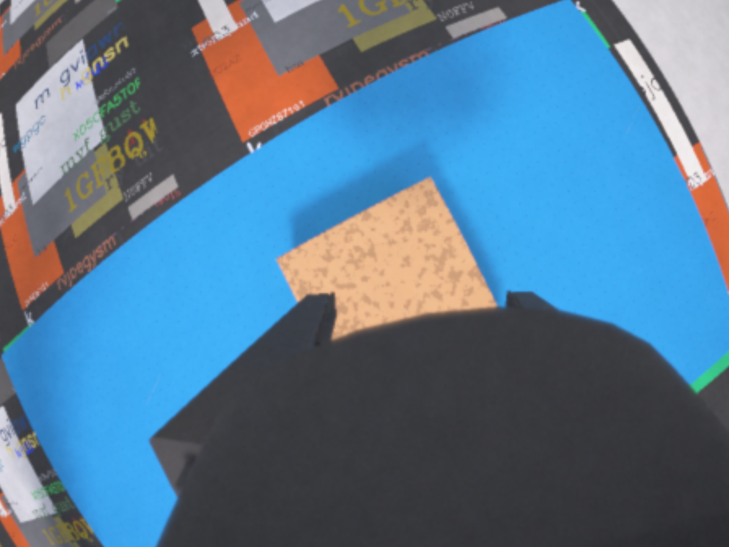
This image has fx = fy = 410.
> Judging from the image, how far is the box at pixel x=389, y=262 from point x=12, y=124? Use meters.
0.370
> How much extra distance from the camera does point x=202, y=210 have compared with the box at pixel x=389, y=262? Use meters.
0.044
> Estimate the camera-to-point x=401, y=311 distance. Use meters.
0.195
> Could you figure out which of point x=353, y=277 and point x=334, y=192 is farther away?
point x=334, y=192
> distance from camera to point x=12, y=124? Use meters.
0.259
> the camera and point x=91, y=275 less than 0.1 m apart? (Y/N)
N.
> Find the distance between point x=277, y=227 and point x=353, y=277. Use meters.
0.067
